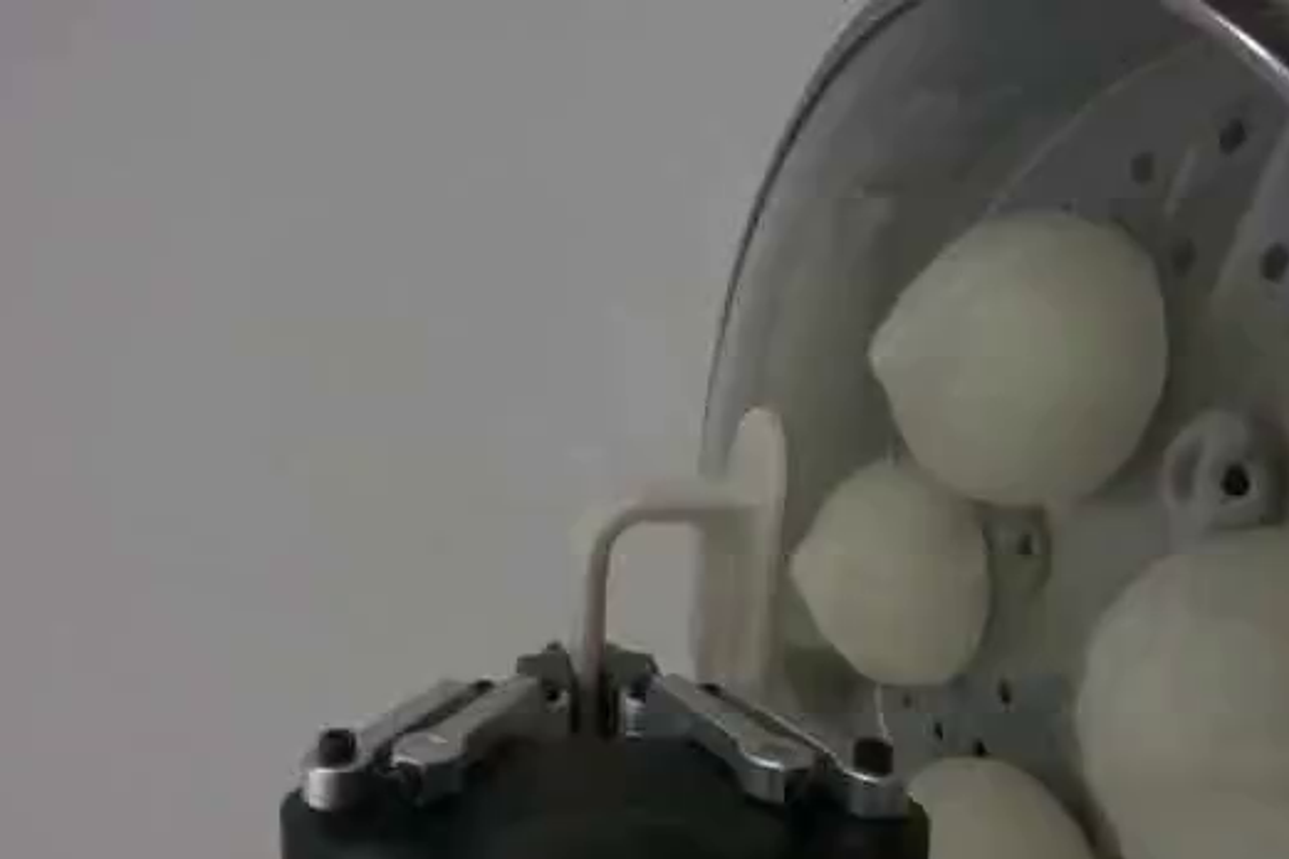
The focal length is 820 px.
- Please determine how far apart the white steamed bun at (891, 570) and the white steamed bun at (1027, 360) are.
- about 8.7 cm
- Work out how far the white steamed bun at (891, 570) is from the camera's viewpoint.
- about 25.7 cm
